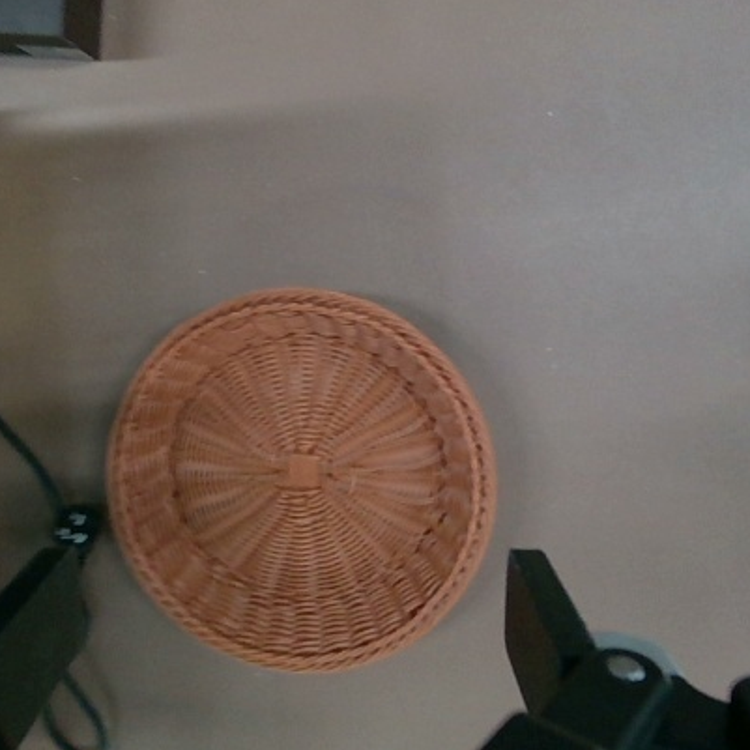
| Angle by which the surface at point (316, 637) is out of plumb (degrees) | 40 |
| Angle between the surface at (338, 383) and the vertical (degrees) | 89 |
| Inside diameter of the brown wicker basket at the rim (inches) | 10.8 |
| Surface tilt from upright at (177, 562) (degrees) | 34 |
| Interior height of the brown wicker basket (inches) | 1.7 |
